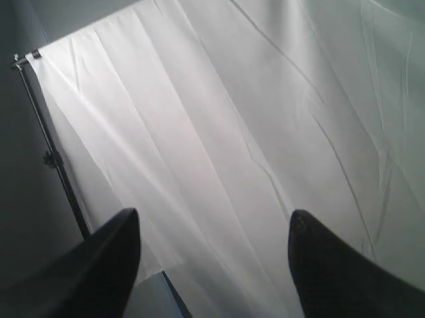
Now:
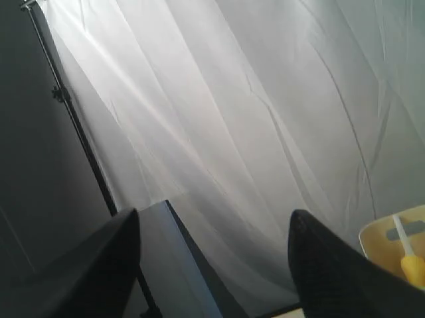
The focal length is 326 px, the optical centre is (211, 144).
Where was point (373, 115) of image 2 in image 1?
[375, 187]
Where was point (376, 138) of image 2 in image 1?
[379, 210]
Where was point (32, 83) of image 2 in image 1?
[22, 145]
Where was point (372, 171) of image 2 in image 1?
[377, 244]
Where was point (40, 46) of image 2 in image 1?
[32, 108]
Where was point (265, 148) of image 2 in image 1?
[266, 217]
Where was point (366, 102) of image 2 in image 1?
[368, 174]
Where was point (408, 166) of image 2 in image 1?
[412, 239]
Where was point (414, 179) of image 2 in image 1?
[417, 252]
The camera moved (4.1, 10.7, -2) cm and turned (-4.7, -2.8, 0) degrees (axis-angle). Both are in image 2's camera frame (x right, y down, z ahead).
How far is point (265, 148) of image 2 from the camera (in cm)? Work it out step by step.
In image 1: (266, 217)
Lens distortion: small
Without the rotation = (266, 217) rotated by (4.7, 2.8, 0) degrees = (282, 190)
Shift in y = 190 - 148 = 42 px
Pixels from centre = 190 - 144 = 46 px
Depth = (focal length * move down - pixels from centre * move ahead) / shift = (326 * 10.7 - 46 * (-2)) / 42 = (3488.2 - (-92)) / 42 = 3580.2 / 42 = 85.2 cm
